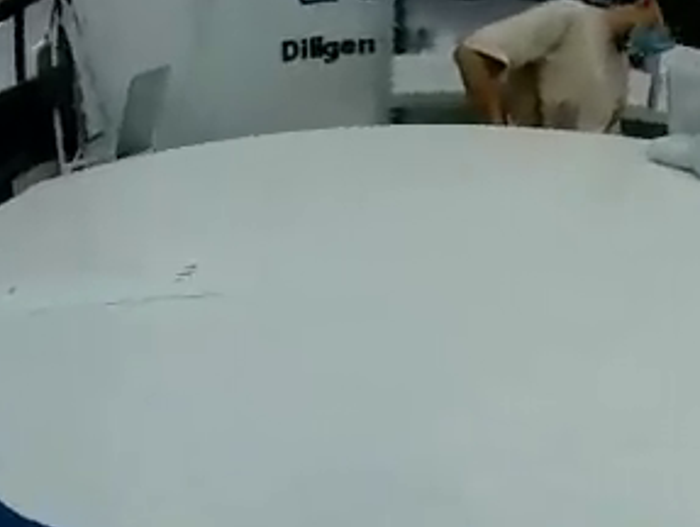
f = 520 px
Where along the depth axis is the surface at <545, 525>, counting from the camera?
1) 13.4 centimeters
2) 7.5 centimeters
1
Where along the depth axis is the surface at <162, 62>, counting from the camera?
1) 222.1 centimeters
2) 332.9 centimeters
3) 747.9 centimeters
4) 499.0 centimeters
1
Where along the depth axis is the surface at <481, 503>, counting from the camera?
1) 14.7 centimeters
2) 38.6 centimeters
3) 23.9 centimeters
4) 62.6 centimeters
1
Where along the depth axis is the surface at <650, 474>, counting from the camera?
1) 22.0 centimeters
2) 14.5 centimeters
2
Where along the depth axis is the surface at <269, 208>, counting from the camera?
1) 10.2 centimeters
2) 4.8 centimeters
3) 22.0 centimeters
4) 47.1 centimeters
4
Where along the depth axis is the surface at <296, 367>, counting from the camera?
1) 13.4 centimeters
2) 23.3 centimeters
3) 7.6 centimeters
2
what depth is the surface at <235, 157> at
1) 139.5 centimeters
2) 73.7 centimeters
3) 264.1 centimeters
2
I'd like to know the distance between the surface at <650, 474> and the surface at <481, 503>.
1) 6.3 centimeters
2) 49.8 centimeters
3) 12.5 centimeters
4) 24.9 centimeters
1
